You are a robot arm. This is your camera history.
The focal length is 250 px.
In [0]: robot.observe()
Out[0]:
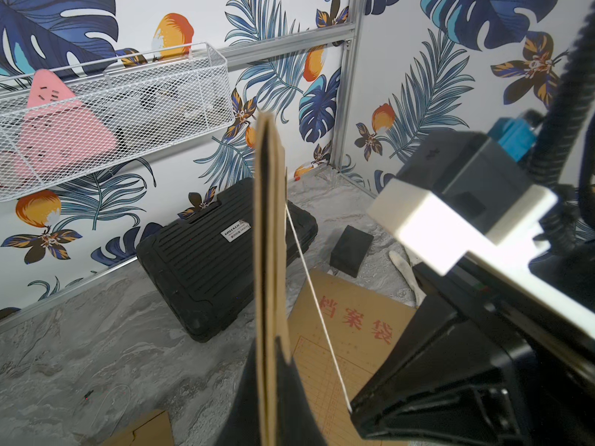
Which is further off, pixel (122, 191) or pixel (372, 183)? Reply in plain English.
Looking at pixel (122, 191) and pixel (372, 183), the one further back is pixel (372, 183).
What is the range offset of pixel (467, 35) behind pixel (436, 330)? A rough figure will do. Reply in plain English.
Along the optical axis, pixel (467, 35) is offset behind pixel (436, 330) by 15 inches.
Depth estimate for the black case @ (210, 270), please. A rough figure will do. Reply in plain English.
In this image, the depth of the black case @ (210, 270) is roughly 20 inches.
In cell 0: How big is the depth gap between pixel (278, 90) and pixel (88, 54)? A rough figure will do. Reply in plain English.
Behind pixel (88, 54), at a greater camera distance, sits pixel (278, 90), by 11 inches.
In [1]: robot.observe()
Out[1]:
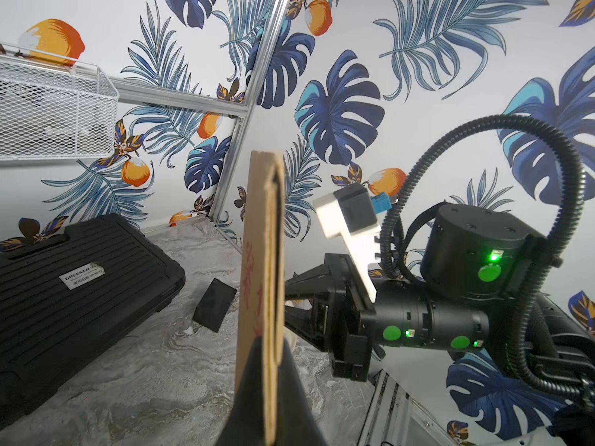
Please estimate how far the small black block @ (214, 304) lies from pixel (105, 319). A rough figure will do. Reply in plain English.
In the real scene, the small black block @ (214, 304) and pixel (105, 319) are separated by 9 inches, point to point.
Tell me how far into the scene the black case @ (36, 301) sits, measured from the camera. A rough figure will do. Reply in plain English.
Relative to the camera, the black case @ (36, 301) sits at a depth of 15 inches.
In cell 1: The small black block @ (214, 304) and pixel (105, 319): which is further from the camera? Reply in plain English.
Between the small black block @ (214, 304) and pixel (105, 319), the object deeper in the scene is the small black block @ (214, 304).
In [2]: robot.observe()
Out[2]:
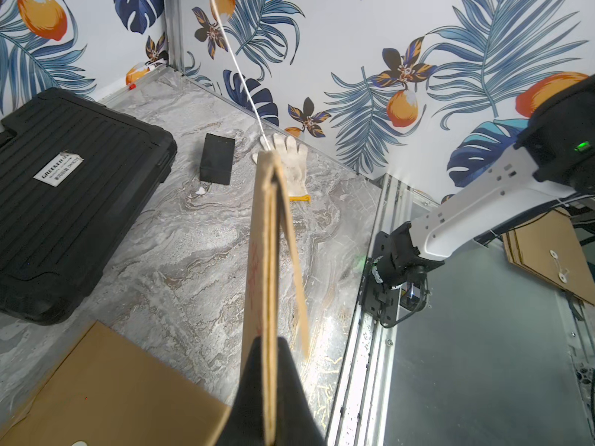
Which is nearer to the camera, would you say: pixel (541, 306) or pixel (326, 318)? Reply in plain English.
Of pixel (541, 306) and pixel (326, 318), the shallower in depth is pixel (326, 318).
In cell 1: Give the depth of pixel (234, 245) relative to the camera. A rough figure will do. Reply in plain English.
Pixel (234, 245) lies at roughly 35 inches from the camera.
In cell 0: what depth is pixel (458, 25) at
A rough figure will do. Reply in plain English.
The distance from the camera to pixel (458, 25) is 21 inches.
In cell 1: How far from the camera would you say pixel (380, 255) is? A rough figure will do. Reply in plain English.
The distance between the camera and pixel (380, 255) comes out to 9 inches.
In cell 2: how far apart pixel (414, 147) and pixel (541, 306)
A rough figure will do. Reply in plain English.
A string stretched from pixel (414, 147) to pixel (541, 306) would measure 19 inches.
